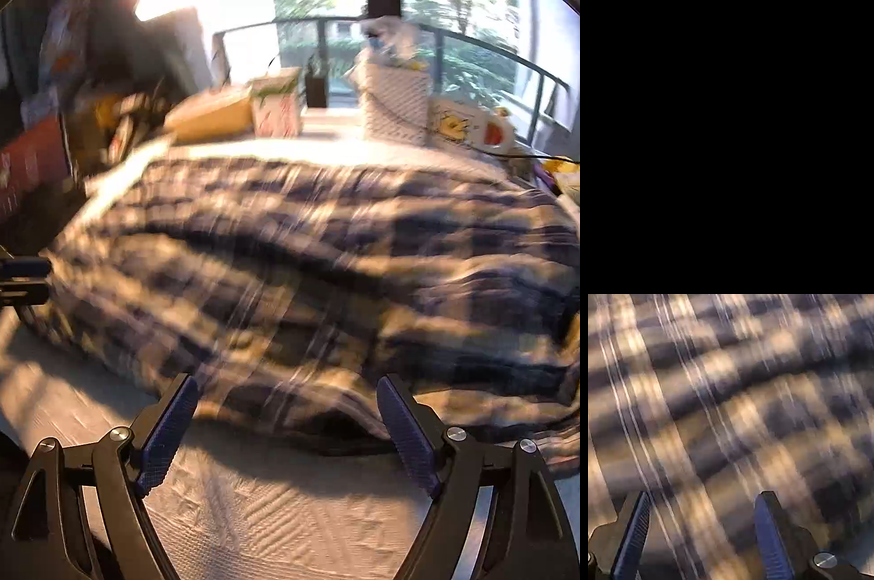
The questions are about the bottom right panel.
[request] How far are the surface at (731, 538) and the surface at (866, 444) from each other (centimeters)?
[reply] 10.9 cm.
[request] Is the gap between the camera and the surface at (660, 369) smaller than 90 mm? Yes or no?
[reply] No.
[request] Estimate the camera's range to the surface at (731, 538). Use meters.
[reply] 0.147 m.
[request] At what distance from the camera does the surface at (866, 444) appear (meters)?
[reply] 0.194 m.
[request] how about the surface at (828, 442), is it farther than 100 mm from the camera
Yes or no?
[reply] Yes.
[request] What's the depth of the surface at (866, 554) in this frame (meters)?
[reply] 0.170 m.
